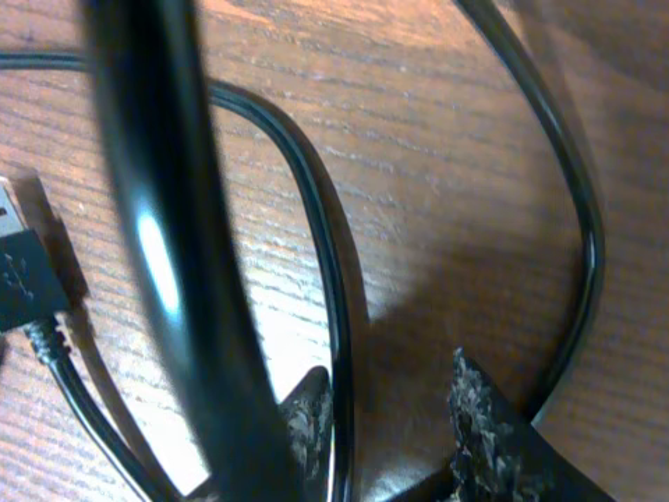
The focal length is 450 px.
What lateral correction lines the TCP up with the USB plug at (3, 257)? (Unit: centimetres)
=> Compared with the fingertips, the USB plug at (3, 257) sits off to the side by 8.7 cm left.
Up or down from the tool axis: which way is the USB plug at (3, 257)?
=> In the gripper frame, the vertical direction toward the USB plug at (3, 257) is up.
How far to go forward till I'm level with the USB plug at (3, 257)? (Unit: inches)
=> Along where the gripper points, the separation between its tips and the USB plug at (3, 257) is 0.8 in.
